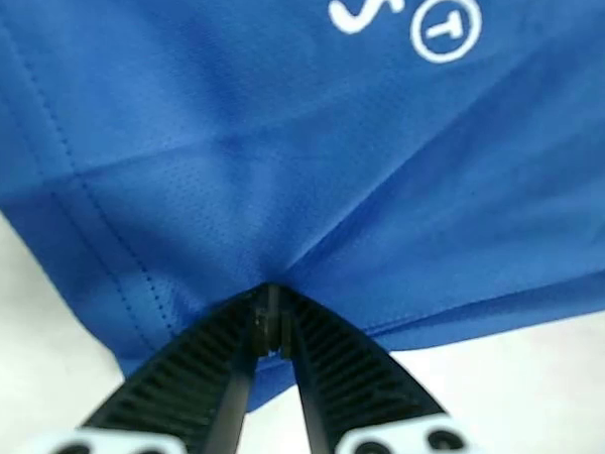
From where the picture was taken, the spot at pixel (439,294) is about 0.128 meters away.
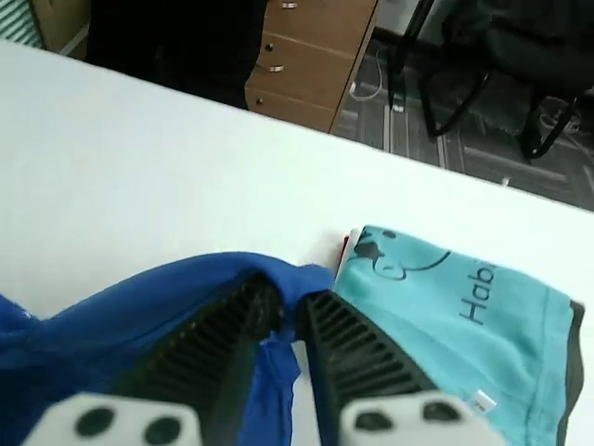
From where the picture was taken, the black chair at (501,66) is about 1.462 meters away.
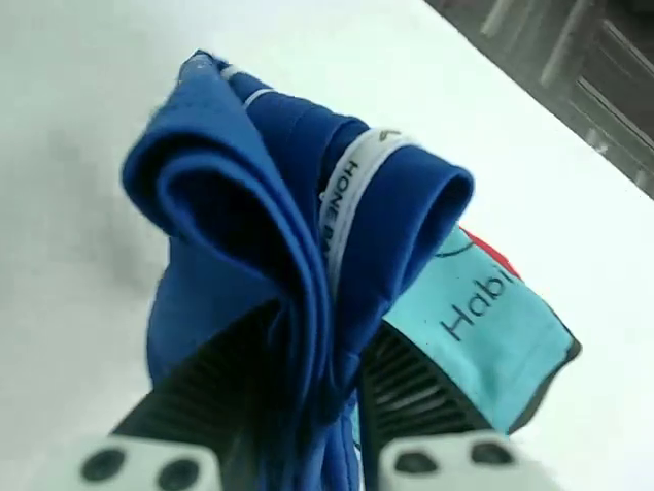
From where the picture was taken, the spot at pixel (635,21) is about 1.441 meters away.
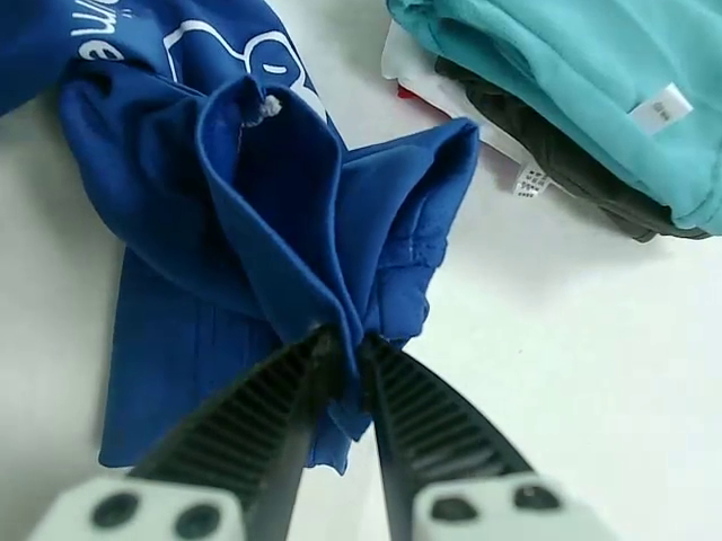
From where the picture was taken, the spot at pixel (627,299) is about 0.262 meters away.
